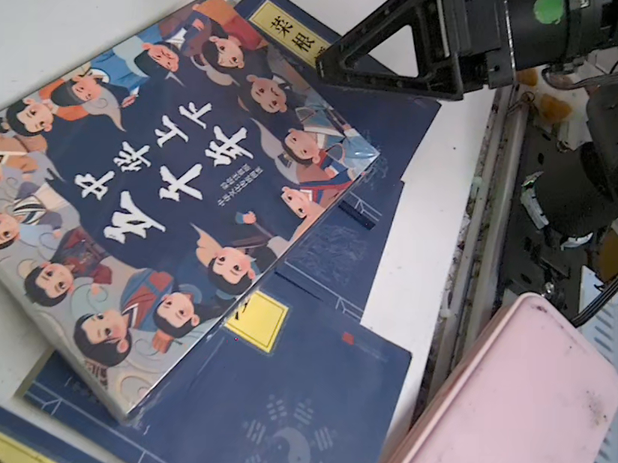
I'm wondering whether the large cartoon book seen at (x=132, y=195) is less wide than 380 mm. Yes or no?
Yes.
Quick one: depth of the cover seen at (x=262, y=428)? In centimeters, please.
28.1
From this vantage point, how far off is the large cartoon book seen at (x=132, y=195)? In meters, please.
0.295
